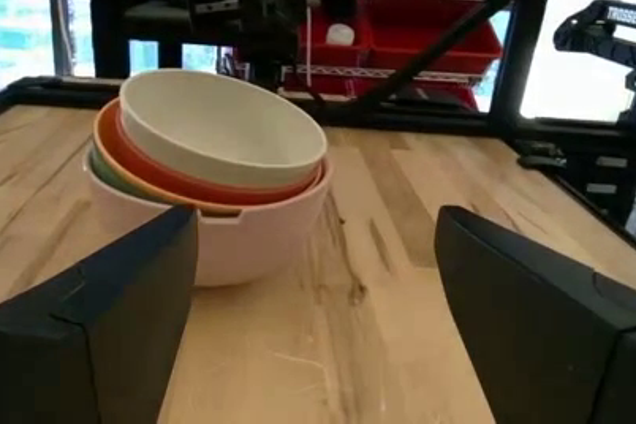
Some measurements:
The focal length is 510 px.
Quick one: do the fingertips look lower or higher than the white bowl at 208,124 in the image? lower
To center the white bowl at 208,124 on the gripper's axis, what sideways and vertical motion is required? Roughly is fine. 59 mm left; 70 mm down
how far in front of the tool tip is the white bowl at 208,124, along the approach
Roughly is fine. around 297 mm
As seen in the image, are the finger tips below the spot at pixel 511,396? no
